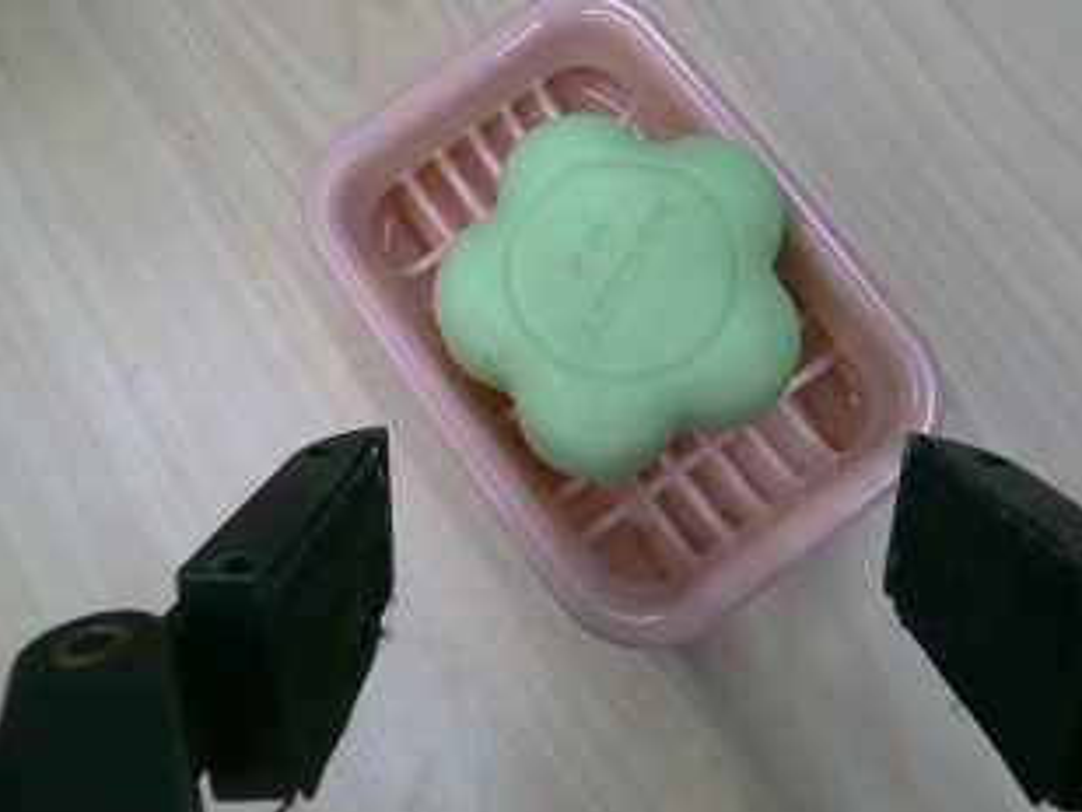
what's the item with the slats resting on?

It's resting on a light wood-grain surface.

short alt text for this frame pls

Green flower-shaped soap in a pink dish between gripper fingers

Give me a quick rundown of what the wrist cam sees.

A pale green, flower-shaped soap sits in a pink slatted dish on a light wood-grain surface. Two black gripper fingers come in from the lower left and lower right, and they aren't holding anything.

Edge to edge, how wide is the green flower-shaped soap at (621,316) in centimeters? No need to be exact.

6 cm

If you measured from the camera, would the green flower-shaped soap at (621,316) or the pink slatted soap dish at (351,187) be closer?

the green flower-shaped soap

